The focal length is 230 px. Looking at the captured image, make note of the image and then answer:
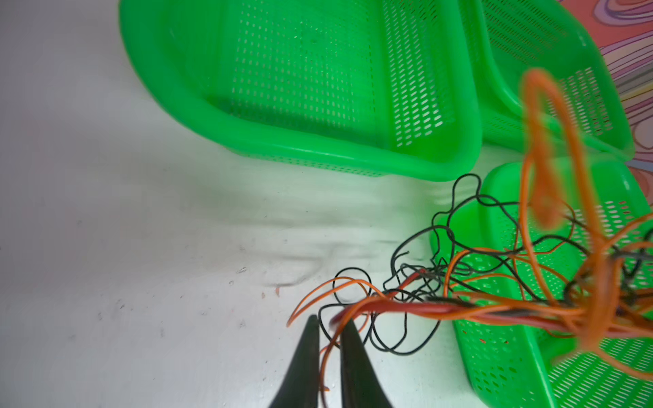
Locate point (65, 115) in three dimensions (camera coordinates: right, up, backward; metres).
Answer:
(-0.197, 0.059, -0.171)

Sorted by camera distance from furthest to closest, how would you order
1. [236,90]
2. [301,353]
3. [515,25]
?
[515,25], [236,90], [301,353]

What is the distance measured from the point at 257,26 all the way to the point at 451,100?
0.219 metres

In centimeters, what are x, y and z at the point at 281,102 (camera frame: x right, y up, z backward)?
(-5.0, 9.6, -24.0)

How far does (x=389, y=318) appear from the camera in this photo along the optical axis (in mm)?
236

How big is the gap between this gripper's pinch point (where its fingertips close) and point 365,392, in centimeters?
3.8

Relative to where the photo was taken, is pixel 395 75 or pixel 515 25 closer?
pixel 395 75

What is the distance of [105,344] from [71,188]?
4.10 inches

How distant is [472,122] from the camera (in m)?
0.210

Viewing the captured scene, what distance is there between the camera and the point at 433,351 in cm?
24.7

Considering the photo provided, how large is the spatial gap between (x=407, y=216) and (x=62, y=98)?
328 mm

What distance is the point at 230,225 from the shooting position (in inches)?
7.77

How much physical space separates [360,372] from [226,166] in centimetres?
19.2

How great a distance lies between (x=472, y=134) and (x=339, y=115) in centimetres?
13.7

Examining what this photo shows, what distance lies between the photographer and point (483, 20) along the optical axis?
26.6 cm

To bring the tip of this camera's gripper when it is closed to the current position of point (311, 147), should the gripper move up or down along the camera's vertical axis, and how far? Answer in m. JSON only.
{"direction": "up", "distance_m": 0.080}

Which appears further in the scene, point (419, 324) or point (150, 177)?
point (419, 324)

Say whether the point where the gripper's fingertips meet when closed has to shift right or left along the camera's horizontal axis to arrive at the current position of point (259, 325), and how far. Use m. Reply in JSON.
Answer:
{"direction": "left", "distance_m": 0.056}

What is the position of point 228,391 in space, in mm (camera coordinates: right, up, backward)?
(-75, -134, -170)

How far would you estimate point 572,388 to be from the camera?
0.856 ft

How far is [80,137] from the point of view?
6.73 inches

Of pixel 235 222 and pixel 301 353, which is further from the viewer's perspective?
pixel 235 222

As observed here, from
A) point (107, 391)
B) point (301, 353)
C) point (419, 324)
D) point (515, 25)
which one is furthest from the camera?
point (515, 25)

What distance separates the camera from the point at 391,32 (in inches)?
12.18

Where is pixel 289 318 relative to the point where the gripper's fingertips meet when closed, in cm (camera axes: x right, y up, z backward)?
(-3.3, -4.5, -10.4)

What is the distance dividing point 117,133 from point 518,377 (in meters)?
0.368

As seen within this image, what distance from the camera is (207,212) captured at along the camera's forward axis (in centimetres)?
19.3
